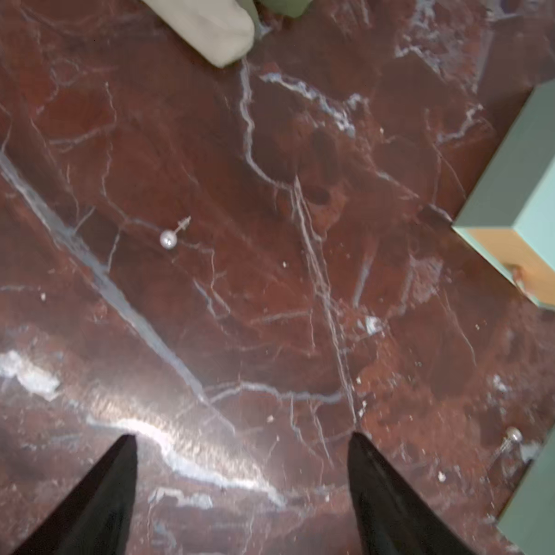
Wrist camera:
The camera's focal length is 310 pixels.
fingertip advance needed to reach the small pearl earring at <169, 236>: 8 cm
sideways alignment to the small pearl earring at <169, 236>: 3 cm left
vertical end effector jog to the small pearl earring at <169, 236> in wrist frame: 4 cm up
